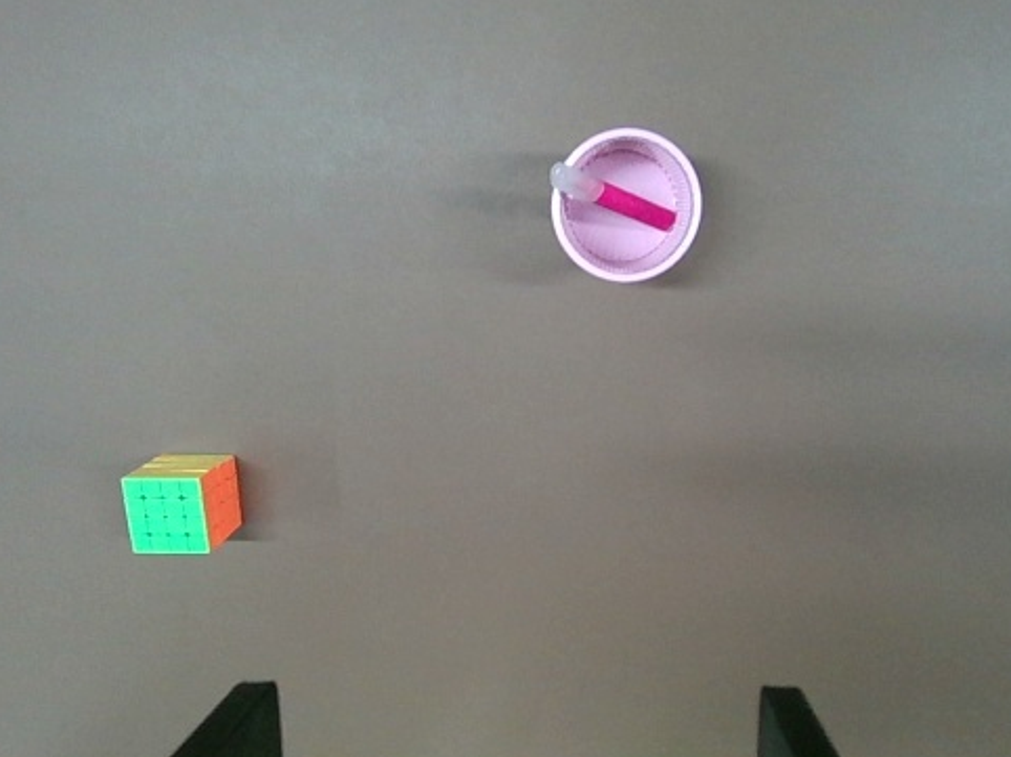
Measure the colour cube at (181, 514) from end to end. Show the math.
True size ~ 7.3 cm
Edges: (181, 456), (181, 552)
Apparent size = 552 - 456 = 96 px
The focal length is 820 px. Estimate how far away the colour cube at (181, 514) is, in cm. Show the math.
Depth = focal length * true size / apparent size = 820 * 7.3 / 96 = 62.4 cm
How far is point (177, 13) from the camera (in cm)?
55.3
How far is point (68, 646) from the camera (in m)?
0.68
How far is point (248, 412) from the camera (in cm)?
62.5
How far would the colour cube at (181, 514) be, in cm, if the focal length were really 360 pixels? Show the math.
Depth = focal length * true size / apparent size = 360 * 7.3 / 96 = 27.4 cm
